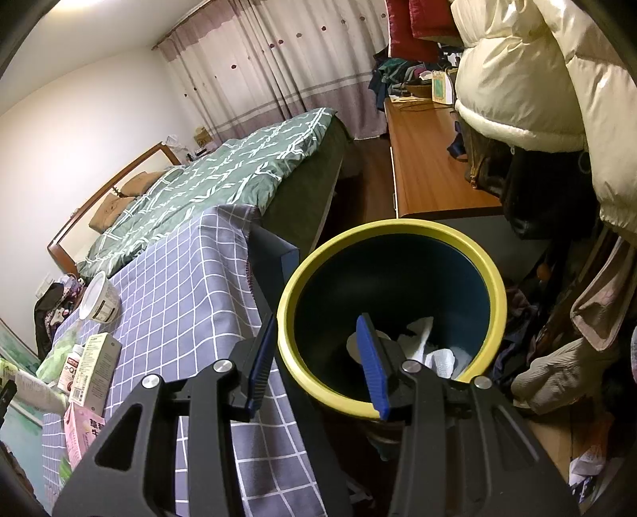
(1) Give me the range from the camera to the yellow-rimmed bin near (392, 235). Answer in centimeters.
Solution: ~30.9 cm
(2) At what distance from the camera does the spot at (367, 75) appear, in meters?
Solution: ~2.067 m
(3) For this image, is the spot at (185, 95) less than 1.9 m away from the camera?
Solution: no
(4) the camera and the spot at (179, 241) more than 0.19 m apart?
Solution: yes
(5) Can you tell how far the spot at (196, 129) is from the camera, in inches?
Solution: ~113.8 in
